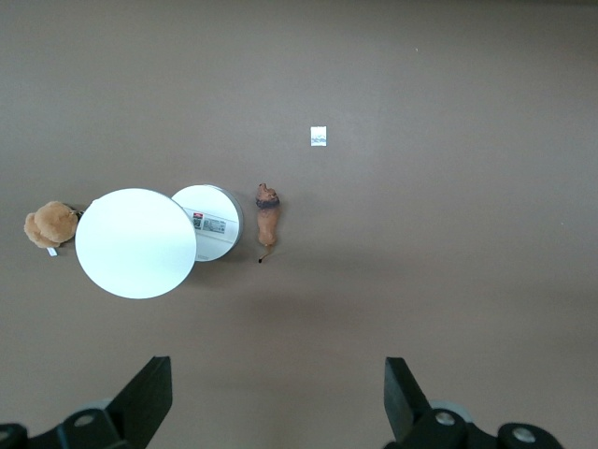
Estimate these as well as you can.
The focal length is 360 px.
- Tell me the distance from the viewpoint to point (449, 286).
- 0.590 m.
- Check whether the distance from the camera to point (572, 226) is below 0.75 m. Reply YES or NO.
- YES.
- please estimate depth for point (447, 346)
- 0.604 m.
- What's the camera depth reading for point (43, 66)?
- 0.554 m.
